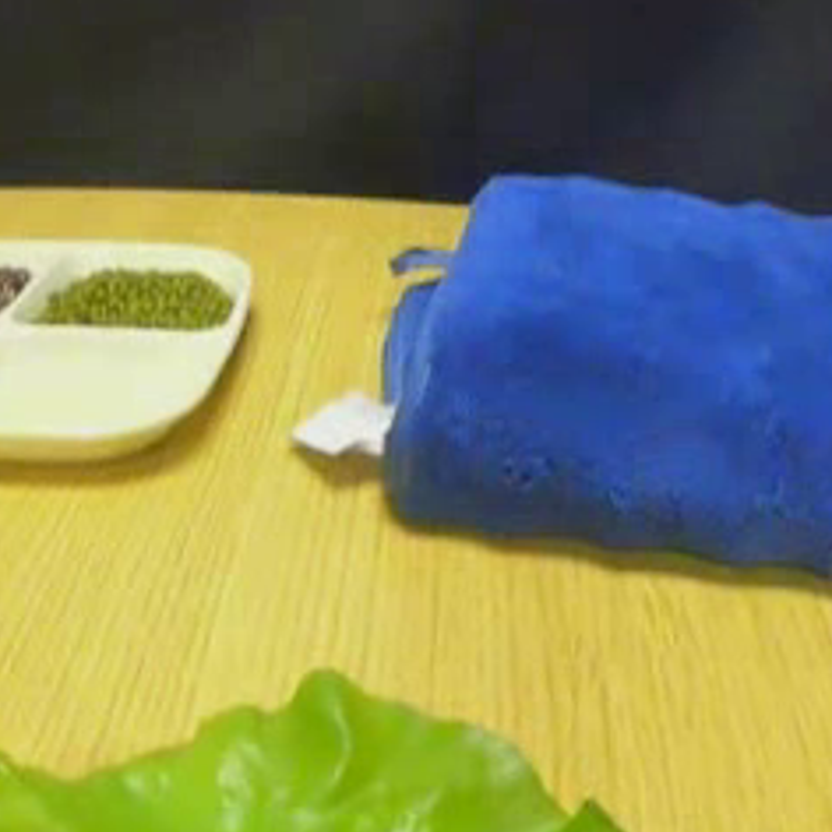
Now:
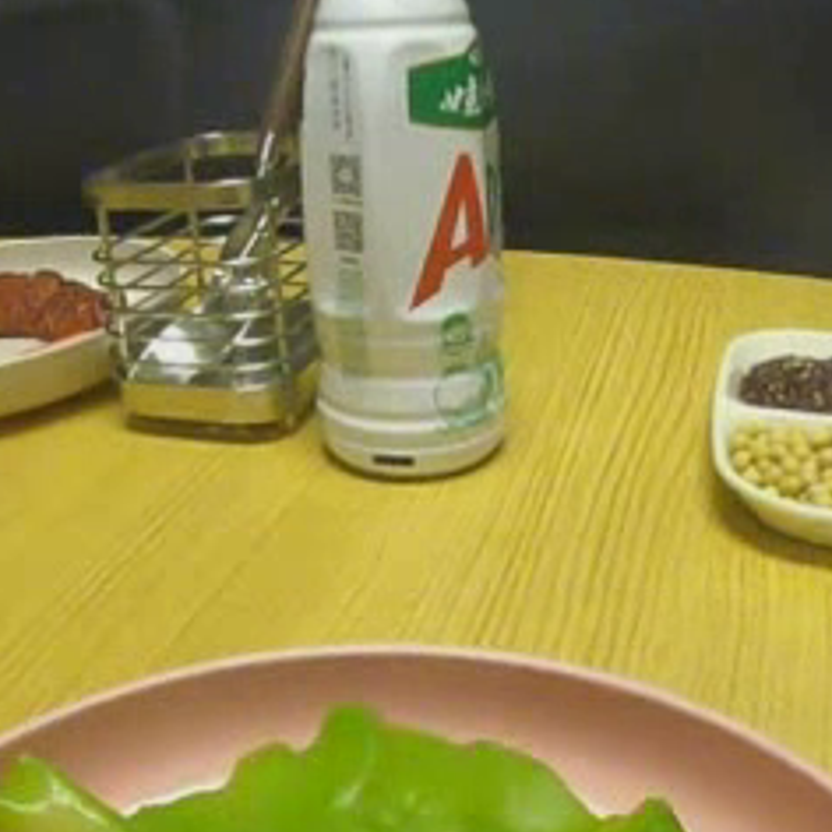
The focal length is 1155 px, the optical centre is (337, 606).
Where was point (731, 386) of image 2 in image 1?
out of view
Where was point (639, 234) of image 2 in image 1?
out of view
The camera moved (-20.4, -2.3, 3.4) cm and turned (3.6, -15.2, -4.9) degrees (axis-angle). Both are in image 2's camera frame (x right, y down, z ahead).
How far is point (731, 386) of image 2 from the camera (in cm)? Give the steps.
In image 1: out of view, so can't triangulate
Depth ~ 38.0 cm
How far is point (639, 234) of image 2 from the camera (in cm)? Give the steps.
In image 1: out of view, so can't triangulate
Depth ~ 63.1 cm
